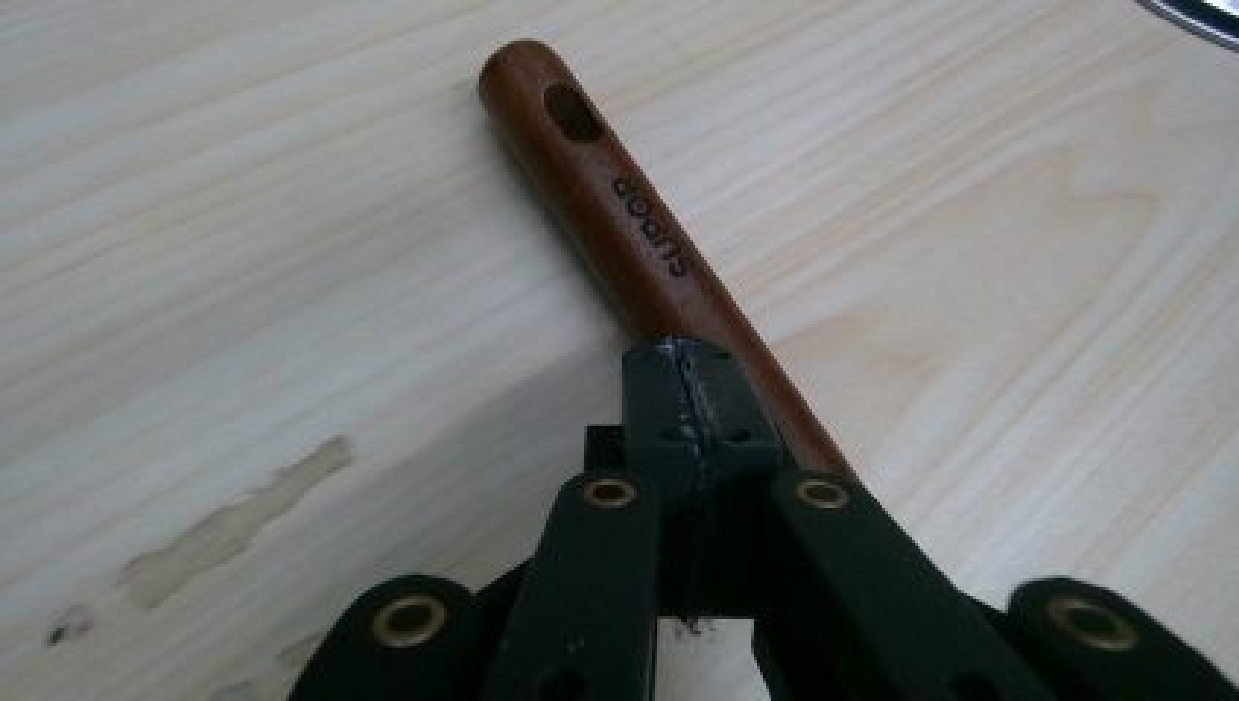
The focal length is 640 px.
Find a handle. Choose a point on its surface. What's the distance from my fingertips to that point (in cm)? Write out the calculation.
Where the fingertips would meet: pixel (673, 392), depth: about 11.4 cm
Handle: pixel (615, 205), depth: about 9.7 cm
Forward = object depth - fingertip depth = 9.7 - 11.4 = -1.7 cm
Right of the fingertips: about -1.0 cm
Down from the fingertips: about -3.0 cm
Total distance = sqrt(forward^2 + right^2 + down^2) = sqrt((-1.7)^2 + (-1.0)^2 + (-3.0)^2) = 3.6 cm
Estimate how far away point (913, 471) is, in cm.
12.4
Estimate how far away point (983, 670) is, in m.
0.047
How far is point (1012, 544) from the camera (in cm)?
12.2
